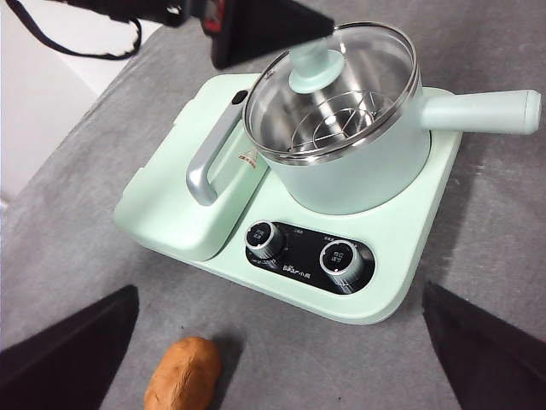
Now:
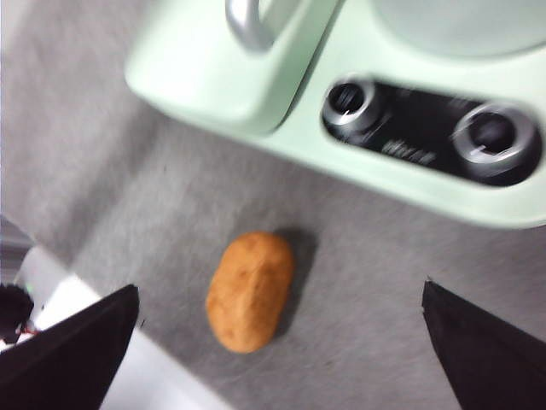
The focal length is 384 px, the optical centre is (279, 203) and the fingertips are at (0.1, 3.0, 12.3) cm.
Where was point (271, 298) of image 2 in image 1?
[199, 391]
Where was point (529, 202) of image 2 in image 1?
[367, 302]
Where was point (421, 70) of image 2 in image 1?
[307, 218]
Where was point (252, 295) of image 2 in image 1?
[181, 386]
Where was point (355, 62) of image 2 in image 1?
[268, 212]
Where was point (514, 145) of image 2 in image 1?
[351, 264]
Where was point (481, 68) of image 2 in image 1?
[342, 218]
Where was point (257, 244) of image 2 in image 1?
[190, 344]
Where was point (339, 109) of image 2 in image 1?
[254, 242]
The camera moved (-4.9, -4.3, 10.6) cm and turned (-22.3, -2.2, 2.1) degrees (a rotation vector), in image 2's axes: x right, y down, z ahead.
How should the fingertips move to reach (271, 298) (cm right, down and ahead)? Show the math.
Match in image 1: (199, 391)
Lens distortion: small
Without the rotation = (199, 391) rotated by (22.3, 2.2, -2.1) degrees = (225, 230)
Shift in y = 230 - 298 = -68 px
Pixels from centre = 230 - 203 = 27 px
Depth = (focal length * move down - pixels from centre * move ahead) / shift = (384 * (-4.3) - 27 * 10.6) / (-68) = (-1651.2 - 286.2) / (-68) = -1937.4 / (-68) = 28.5 cm
Right of the camera = (x - centre x) * depth / focal length = (271 - 279) * 28.5 / 384 = -0.6 cm
Down from the camera = (y - centre y) * depth / focal length = (298 - 203) * 28.5 / 384 = 7.1 cm
From the fingertips = (right, down, depth) - fingertips = (-0.6, 7.1, 28.5) - (0.1, 3.0, 12.3) = (-0.7, 4.1, 16.2) cm
Would closing now pinch that exact spot? no
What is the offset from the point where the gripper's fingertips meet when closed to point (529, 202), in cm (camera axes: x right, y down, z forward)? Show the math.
Match in image 1: (367, 302)
Lens distortion: small
Without the rotation = (367, 302) rotated by (22.3, 2.2, -2.1) degrees = (382, 147)
Shift in x = 382 - 529 = -147 px
Pixels from centre = 382 - 279 = 103 px
Depth = (focal length * move right - pixels from centre * move ahead) / shift = (384 * (-4.9) - 103 * 10.6) / (-147) = (-1881.6 - 1091.8) / (-147) = -2973.4 / (-147) = 20.2 cm
Right of the camera ≈ 13.0 cm
Down from the camera ≈ -0.1 cm
From the fingertips = (right, down, depth) - fingertips = (13.0, -0.1, 20.2) - (0.1, 3.0, 12.3) = (12.9, -3.1, 7.9) cm
Would closing now pinch that exact spot? no
